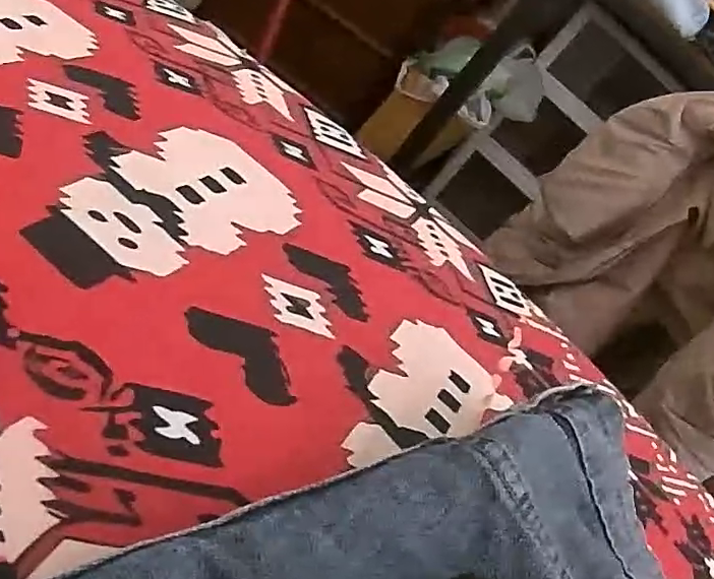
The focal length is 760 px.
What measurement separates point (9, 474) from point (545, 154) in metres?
1.69

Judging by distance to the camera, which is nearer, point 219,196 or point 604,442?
point 604,442

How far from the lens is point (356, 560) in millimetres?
172

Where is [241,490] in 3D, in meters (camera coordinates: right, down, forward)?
(-0.032, 0.055, 0.202)

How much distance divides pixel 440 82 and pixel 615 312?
690 millimetres

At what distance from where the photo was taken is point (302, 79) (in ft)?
5.40

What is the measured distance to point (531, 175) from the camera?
5.736 feet

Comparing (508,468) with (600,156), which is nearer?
(508,468)

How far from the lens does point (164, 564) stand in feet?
0.47

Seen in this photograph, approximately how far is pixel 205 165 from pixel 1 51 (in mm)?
104

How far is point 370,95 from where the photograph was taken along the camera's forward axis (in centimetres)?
162.0

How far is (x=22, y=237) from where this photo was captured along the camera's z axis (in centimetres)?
22.0

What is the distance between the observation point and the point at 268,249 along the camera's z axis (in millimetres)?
298

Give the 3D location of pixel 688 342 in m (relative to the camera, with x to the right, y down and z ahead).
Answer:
(0.451, 0.052, 0.963)

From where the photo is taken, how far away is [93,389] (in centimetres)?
19.4

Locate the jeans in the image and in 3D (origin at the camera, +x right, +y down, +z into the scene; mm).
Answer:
[349,560], at (-1, 63, 171)

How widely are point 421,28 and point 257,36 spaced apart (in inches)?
13.87

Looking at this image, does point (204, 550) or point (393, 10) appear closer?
point (204, 550)
